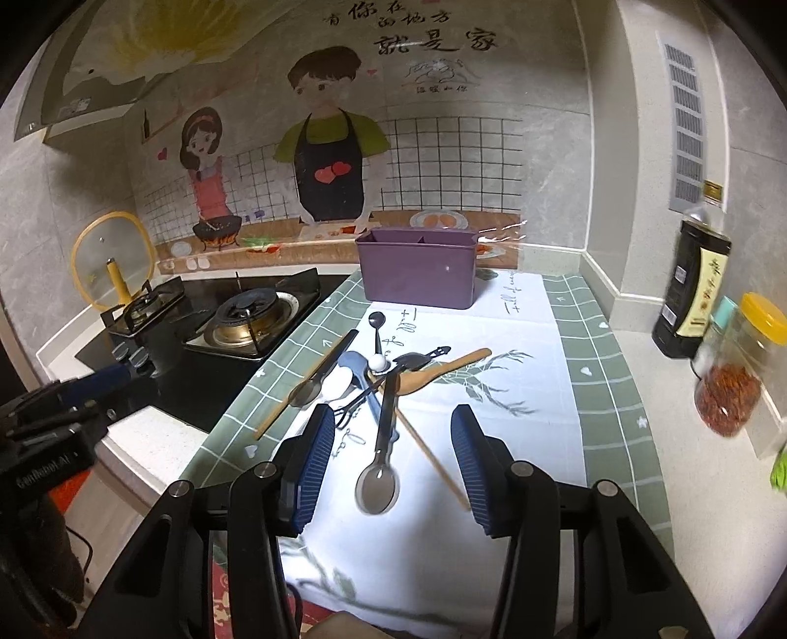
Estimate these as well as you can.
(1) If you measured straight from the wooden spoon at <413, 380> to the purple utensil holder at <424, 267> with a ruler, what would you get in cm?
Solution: 18.8
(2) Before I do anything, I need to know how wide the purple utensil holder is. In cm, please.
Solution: 18.2
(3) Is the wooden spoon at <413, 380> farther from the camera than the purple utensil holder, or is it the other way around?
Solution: purple utensil holder
